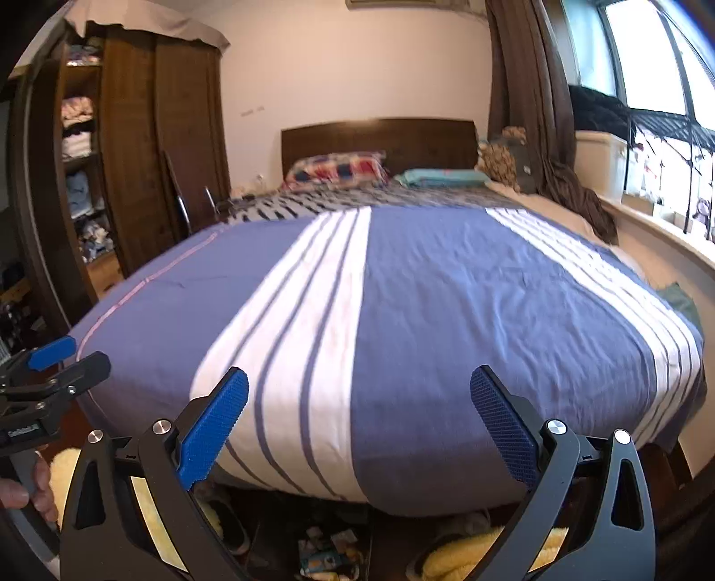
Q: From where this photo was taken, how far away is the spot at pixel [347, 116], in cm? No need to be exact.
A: about 178 centimeters
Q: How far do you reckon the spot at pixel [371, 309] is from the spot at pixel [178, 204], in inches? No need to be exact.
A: about 66 inches
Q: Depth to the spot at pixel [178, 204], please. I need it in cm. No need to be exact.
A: about 145 centimeters
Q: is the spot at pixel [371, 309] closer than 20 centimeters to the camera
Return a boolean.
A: false
